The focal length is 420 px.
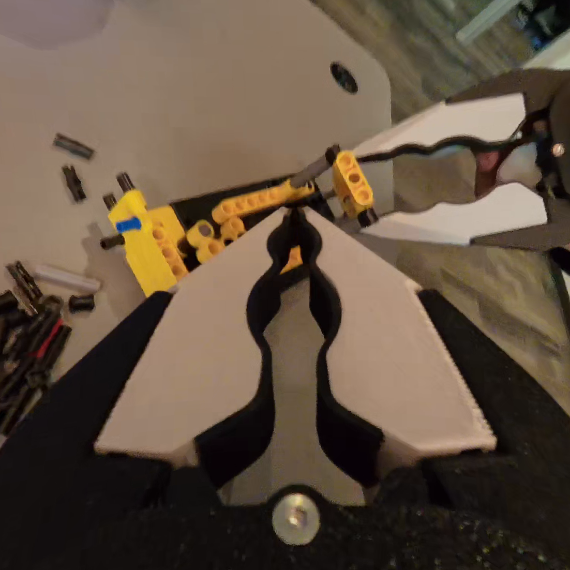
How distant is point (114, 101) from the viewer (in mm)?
213

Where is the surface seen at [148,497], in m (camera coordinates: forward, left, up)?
(0.062, 0.019, -0.029)

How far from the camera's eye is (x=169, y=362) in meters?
0.080

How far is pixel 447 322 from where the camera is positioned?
87 mm

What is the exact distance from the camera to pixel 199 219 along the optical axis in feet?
0.582

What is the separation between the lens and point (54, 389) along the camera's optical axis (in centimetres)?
7.6

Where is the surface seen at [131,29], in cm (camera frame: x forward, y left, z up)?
(23.8, 9.0, 15.2)

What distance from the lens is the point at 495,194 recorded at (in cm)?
22.0

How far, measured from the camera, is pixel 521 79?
0.711 ft

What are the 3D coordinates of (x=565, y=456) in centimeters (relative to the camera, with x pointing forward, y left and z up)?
(6.4, -4.3, -2.6)

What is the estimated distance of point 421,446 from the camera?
0.216 ft

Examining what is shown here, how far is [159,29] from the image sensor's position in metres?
0.251
